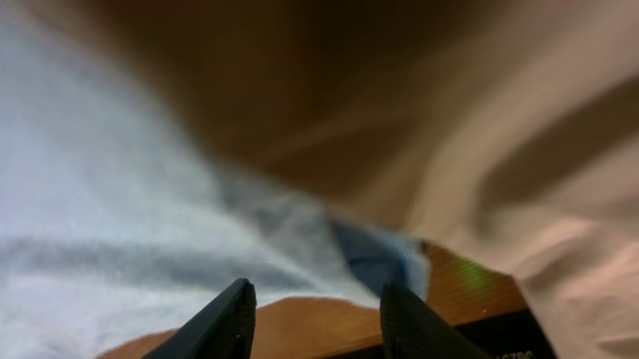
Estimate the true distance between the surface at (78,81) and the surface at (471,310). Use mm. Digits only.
203

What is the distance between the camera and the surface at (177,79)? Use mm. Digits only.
73

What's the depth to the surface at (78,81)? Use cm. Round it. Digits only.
7

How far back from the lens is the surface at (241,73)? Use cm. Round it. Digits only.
7

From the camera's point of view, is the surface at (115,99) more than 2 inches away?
Yes.

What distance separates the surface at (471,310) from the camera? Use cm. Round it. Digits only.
18

